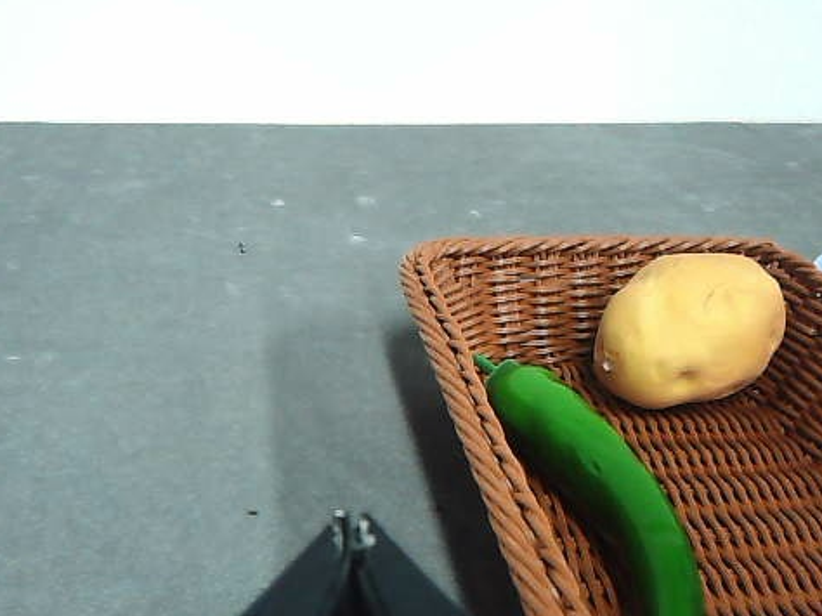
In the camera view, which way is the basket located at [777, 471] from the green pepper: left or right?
right

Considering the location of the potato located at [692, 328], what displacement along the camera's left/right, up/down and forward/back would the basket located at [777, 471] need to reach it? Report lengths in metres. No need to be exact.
left: 0.03 metres; up: 0.06 metres; back: 0.00 metres

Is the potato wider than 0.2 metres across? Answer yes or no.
no

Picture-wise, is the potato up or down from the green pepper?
up

